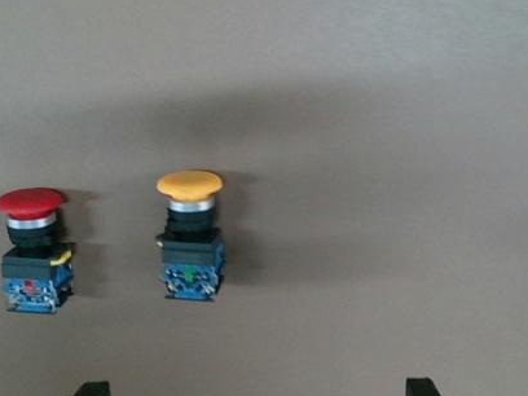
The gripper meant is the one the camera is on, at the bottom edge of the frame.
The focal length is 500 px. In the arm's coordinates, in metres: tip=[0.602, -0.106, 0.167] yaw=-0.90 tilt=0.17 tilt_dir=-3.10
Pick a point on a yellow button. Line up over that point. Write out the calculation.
Yellow button: at (192, 185)
Going straight down, the gripper lands at: (298, 233)
Gap right in the image ≈ -0.061 m
Gap up in the image ≈ 0.037 m
Image right, in the arm's axes = (cos(yaw), sin(yaw)) = (cos(-0.90), sin(-0.90)) = (0.622, -0.783)
Image up, in the arm's axes = (-sin(yaw), cos(yaw)) = (0.783, 0.622)
Move = gap right · image right + gap up · image up = -0.061 · (0.622, -0.783) + 0.037 · (0.783, 0.622) = (-0.009, 0.071) m
New position = tip + move = (0.602, -0.106) + (-0.009, 0.071) = (0.593, -0.035) m
Distance to move = √((-0.009)² + 0.071²) = 0.072 m
Already lined up (within 0.02 m)? 0.072 ≥ 0.02, so no
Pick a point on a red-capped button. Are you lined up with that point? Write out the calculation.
Red-capped button: at (34, 203)
Going straight down, the gripper lands at: (298, 233)
Gap right in the image ≈ -0.162 m
Gap up in the image ≈ 0.024 m
Image right, in the arm's axes = (cos(yaw), sin(yaw)) = (cos(-0.90), sin(-0.90)) = (0.622, -0.783)
Image up, in the arm's axes = (-sin(yaw), cos(yaw)) = (0.783, 0.622)
Move = gap right · image right + gap up · image up = -0.162 · (0.622, -0.783) + 0.024 · (0.783, 0.622) = (-0.082, 0.142) m
New position = tip + move = (0.602, -0.106) + (-0.082, 0.142) = (0.520, 0.036) m
Distance to move = √((-0.082)² + 0.142²) = 0.164 m
Lined up (within 0.02 m)? 0.164 ≥ 0.02, so no
